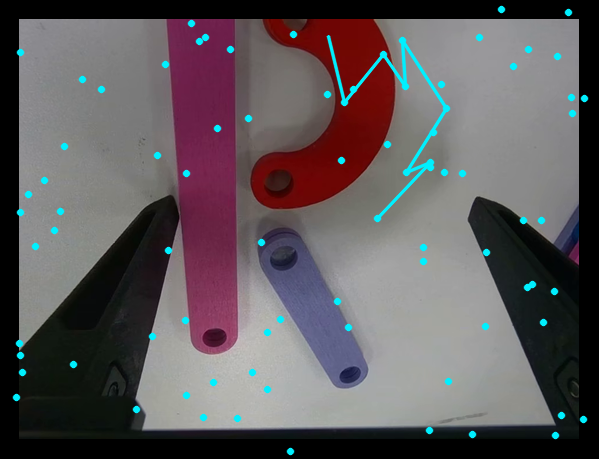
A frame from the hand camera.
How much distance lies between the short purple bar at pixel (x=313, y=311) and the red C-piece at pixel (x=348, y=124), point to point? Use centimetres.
7.4

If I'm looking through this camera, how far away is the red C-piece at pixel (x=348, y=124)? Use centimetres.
12.4

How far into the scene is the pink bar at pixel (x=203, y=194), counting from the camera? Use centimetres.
11.9

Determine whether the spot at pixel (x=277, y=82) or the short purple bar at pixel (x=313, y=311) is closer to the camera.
spot at pixel (x=277, y=82)

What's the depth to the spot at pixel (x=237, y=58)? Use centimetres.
11.3

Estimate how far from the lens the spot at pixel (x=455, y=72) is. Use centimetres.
13.0

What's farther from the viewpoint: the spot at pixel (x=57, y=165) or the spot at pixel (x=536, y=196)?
spot at pixel (x=536, y=196)

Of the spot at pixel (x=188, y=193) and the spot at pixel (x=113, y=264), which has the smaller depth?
spot at pixel (x=113, y=264)

